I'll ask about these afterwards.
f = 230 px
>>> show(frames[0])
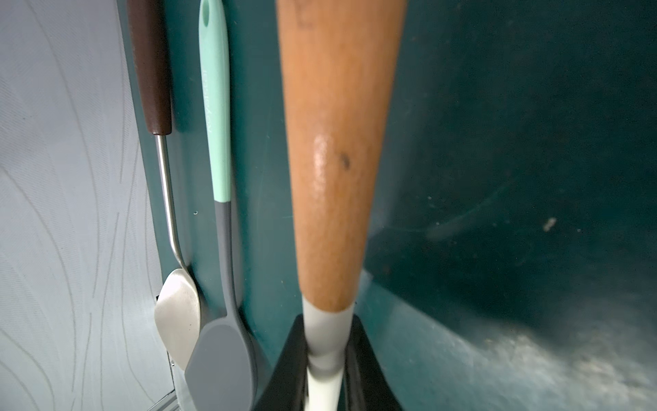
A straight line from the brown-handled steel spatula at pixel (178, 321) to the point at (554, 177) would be 35 cm long.
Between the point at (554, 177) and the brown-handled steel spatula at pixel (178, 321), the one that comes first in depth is the point at (554, 177).
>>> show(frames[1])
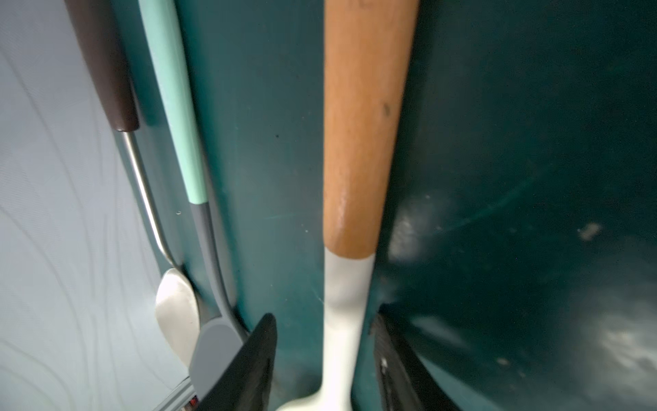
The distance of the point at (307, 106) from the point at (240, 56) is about 4 cm.
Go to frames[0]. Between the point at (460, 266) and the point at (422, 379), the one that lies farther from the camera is the point at (422, 379).
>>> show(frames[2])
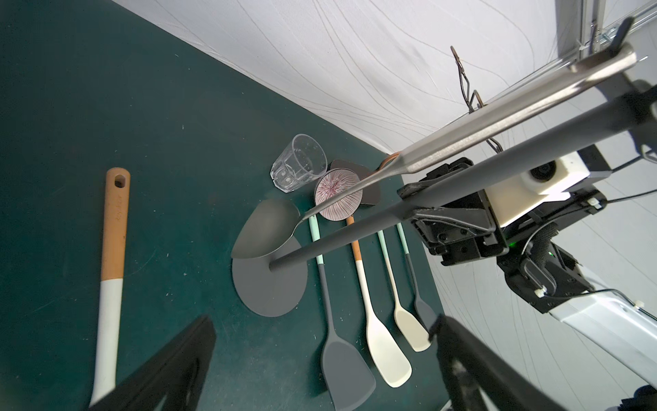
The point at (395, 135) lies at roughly 84 cm from the camera.
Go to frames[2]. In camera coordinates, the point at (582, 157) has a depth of 17 cm.
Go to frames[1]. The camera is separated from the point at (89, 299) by 32 cm.
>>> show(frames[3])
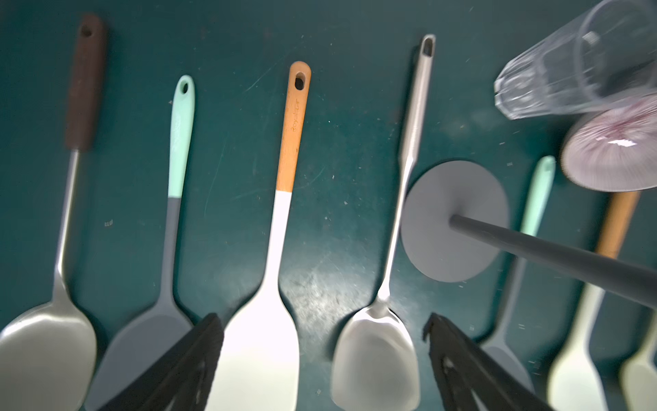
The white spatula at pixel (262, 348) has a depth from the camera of 26 cm.
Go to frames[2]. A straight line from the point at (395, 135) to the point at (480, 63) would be 30 cm long.
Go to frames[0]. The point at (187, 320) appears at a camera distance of 27 cm.
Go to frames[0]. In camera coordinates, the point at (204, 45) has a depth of 13 cm.
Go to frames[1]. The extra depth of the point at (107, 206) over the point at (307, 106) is 22 cm.
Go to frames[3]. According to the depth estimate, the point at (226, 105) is 24 cm from the camera.
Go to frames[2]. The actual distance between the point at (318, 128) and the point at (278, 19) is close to 25 cm.
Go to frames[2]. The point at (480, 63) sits 61 cm from the camera.
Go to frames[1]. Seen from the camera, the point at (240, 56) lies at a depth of 9 cm.
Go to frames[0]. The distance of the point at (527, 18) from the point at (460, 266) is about 7 cm.
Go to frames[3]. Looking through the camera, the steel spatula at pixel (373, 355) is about 28 cm away.
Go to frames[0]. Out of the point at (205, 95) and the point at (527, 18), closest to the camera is the point at (527, 18).
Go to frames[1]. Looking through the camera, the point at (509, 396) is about 7 cm away.
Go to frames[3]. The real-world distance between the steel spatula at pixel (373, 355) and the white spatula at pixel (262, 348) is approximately 13 cm.
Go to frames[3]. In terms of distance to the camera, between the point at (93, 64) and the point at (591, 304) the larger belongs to the point at (591, 304).
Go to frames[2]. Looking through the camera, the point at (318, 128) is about 64 cm away.
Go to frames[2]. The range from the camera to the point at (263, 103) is 52 cm.
